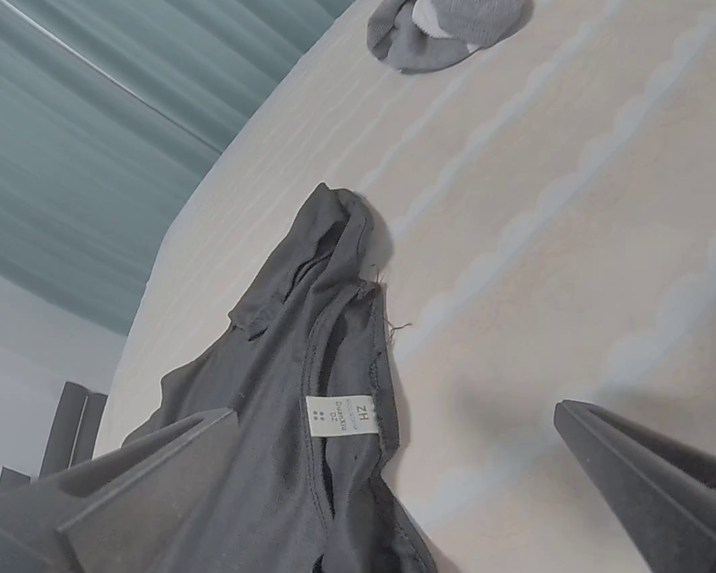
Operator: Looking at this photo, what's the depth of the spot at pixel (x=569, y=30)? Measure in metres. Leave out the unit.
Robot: 0.174
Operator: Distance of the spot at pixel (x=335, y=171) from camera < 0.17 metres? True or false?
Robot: false
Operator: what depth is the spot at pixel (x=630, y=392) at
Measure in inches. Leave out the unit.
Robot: 3.8
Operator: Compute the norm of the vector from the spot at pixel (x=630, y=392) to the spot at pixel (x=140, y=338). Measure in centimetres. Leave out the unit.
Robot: 94.5
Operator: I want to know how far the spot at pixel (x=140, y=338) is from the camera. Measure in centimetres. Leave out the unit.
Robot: 79.7
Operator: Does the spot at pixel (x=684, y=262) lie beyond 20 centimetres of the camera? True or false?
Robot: false
